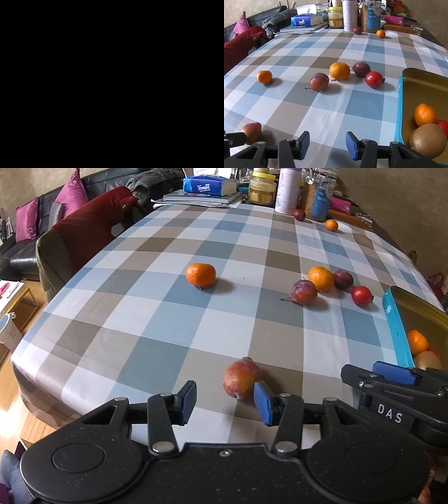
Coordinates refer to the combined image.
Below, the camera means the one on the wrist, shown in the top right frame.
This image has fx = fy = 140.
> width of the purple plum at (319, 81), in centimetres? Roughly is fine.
4 cm
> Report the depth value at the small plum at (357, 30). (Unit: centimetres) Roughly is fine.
51 cm
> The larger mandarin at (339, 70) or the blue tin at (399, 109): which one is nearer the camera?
The blue tin
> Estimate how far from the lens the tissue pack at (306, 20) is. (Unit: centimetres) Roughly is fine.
62 cm
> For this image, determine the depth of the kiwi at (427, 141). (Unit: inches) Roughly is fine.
5 in
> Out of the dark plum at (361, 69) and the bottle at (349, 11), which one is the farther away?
The bottle
